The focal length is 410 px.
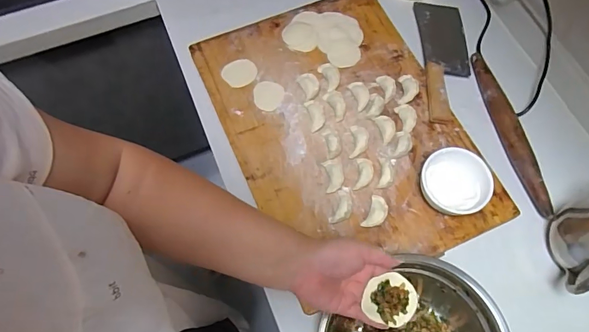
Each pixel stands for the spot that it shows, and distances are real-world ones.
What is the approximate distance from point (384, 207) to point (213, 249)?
0.290 metres

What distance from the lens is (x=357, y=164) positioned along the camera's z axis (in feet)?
2.058

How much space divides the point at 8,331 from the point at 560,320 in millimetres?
636

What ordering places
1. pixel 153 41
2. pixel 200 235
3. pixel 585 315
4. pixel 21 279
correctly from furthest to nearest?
pixel 153 41 > pixel 585 315 > pixel 200 235 > pixel 21 279

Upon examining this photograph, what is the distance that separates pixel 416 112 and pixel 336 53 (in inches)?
6.80

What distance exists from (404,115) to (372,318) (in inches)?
13.45

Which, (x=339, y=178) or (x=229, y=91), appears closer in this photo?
(x=339, y=178)

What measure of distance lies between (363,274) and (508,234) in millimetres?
309

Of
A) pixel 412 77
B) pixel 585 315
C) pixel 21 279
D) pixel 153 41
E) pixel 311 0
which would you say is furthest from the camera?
pixel 153 41

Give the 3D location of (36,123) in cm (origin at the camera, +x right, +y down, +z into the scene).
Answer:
(-17.8, -2.9, 28.6)

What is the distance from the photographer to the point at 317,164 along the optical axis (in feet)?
2.077

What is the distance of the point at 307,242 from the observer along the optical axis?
0.398m

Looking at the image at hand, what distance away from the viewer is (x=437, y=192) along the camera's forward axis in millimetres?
597

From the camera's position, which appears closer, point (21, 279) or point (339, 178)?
point (21, 279)

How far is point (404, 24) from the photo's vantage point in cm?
83.0

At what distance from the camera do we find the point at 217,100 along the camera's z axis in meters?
0.692

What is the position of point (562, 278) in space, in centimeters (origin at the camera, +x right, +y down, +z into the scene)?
(38.5, 16.2, 57.4)

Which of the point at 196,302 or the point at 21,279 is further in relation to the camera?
the point at 196,302

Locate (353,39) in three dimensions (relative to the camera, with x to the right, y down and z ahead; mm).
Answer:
(103, -221, 721)

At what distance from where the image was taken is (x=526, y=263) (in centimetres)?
59.8

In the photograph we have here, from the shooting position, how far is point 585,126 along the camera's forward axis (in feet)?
2.333

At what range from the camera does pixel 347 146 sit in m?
0.649

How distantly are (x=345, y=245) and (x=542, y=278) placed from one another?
373 millimetres
